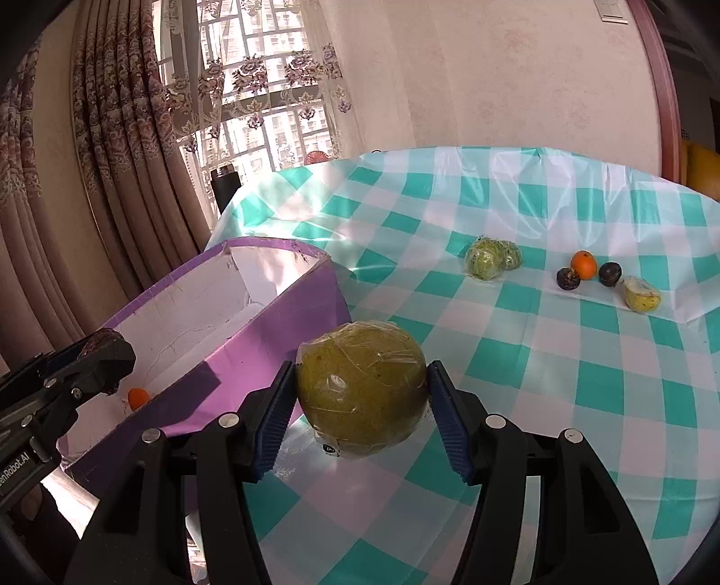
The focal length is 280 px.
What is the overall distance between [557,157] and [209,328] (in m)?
0.638

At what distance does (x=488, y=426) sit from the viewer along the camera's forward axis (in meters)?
0.073

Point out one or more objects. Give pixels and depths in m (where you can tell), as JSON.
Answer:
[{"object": "wrapped green fruit", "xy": [488, 262], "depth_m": 0.344}, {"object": "teal-and-white checked cloth", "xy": [563, 360], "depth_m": 0.220}, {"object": "box", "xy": [279, 333], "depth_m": 0.197}, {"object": "yellow cut fruit", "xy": [641, 295]}]

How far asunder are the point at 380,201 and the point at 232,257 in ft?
0.922

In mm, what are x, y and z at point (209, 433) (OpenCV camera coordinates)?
(-46, 41, 67)

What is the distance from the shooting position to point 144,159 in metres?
0.559

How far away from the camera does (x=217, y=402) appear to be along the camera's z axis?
163mm

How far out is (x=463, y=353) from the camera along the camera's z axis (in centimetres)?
26.7

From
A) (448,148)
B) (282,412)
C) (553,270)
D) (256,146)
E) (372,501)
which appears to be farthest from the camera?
(256,146)

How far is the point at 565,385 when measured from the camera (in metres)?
0.197

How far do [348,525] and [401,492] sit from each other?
4.7 centimetres

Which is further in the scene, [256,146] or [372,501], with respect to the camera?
[256,146]

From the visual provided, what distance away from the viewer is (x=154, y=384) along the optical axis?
0.313 metres

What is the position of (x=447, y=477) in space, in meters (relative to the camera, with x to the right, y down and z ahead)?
(0.063, 0.132, 0.167)

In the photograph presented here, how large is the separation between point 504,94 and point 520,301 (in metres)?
0.816

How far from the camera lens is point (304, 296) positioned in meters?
0.212

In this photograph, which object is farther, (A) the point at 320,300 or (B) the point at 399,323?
(B) the point at 399,323

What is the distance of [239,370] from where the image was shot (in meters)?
0.173
